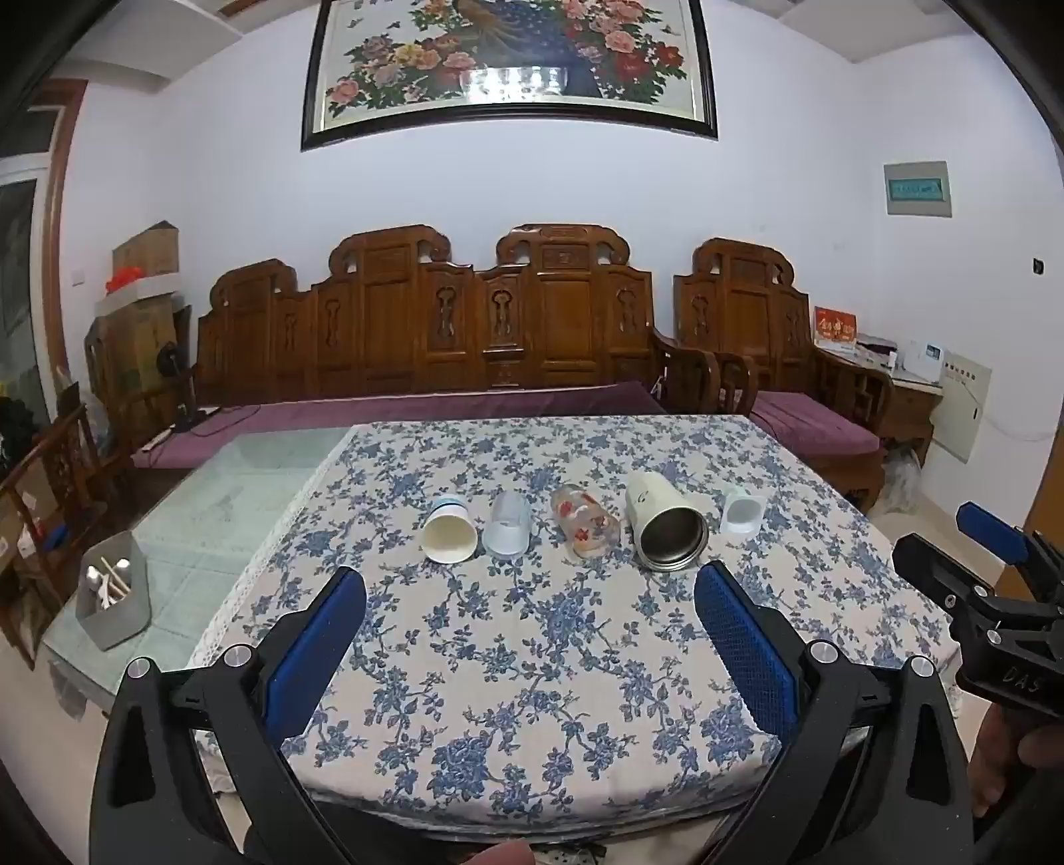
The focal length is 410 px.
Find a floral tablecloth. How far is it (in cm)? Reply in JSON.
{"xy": [532, 666], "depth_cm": 35.5}
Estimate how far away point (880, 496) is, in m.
1.232
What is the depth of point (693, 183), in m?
1.359
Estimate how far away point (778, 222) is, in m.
1.404
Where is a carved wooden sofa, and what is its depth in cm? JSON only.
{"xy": [433, 333], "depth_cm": 152.0}
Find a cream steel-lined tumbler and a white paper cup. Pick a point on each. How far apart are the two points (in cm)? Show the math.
Cream steel-lined tumbler: at (667, 531), depth ≈ 50.3 cm
White paper cup: at (451, 531), depth ≈ 48.8 cm
Difference across the image ≈ 27.4 cm
Depth difference = 50.3 - 48.8 = 1.5 cm
Distance = sqrt(difference across the image^2 + depth difference^2) = sqrt(27.4^2 + 1.5^2) = 27.4 cm
